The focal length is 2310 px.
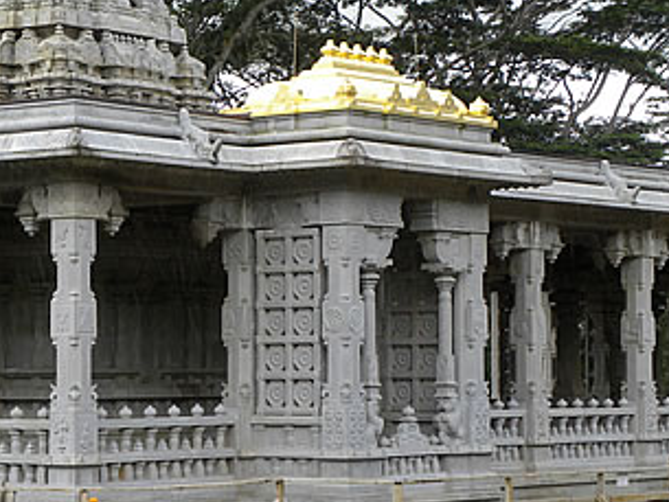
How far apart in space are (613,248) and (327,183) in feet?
27.0

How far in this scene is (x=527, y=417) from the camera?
30594mm

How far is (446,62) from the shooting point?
56544mm

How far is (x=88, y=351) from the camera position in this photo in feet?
81.2

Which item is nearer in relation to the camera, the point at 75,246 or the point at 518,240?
the point at 75,246

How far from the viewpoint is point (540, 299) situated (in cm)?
3132

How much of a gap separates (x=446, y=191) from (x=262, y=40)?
27241 mm

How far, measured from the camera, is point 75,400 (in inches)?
964

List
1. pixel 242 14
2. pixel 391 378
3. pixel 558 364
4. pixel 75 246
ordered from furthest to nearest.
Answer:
pixel 242 14
pixel 558 364
pixel 391 378
pixel 75 246

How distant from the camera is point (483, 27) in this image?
56.3 meters

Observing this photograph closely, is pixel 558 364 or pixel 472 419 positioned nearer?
pixel 472 419

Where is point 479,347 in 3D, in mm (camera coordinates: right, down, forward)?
(1756, 1172, 28113)

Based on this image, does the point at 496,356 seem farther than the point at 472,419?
Yes

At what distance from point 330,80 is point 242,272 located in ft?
8.06

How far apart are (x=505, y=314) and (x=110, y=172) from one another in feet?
91.0

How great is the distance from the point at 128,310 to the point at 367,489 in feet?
15.4

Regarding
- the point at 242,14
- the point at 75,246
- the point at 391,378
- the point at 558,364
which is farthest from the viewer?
the point at 242,14

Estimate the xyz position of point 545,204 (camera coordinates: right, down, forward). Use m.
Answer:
(2.81, -0.61, 31.05)

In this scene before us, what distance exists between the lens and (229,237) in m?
26.8

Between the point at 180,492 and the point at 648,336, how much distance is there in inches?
389

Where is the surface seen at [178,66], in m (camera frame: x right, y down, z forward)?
(-1.95, -2.31, 29.00)

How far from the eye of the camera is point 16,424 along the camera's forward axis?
24938 mm

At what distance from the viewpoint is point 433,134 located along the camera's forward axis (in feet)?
89.1
